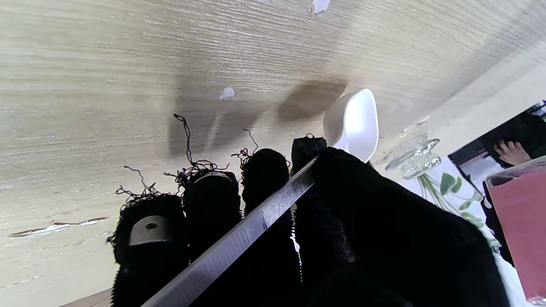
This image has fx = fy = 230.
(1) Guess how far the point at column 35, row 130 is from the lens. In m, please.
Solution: Approximately 0.092 metres.
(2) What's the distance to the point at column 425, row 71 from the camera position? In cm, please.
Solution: Approximately 18.6 centimetres.
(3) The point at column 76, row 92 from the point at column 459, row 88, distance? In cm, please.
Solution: Approximately 33.1 centimetres.
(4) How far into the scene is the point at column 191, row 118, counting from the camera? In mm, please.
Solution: Approximately 124 millimetres.
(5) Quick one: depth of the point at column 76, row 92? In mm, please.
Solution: Approximately 86 millimetres.
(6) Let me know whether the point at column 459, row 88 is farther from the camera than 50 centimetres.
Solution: No.
